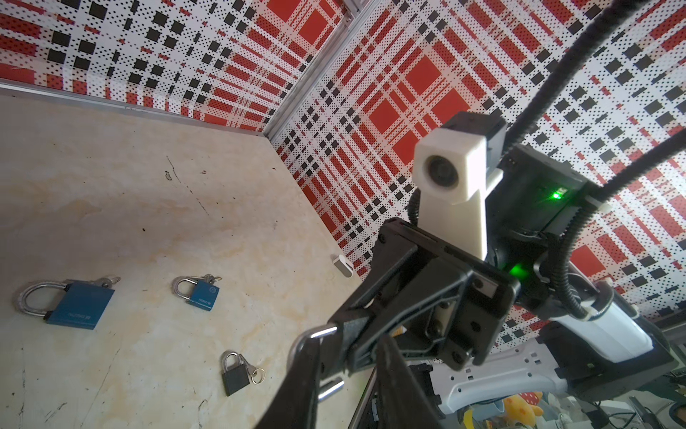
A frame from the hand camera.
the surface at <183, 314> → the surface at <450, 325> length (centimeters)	37.3
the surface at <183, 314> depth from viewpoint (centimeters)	35.5
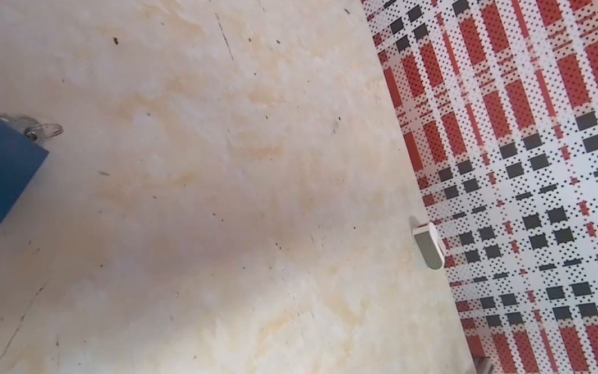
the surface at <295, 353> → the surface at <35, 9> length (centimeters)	29.0
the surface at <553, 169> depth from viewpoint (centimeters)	56.4
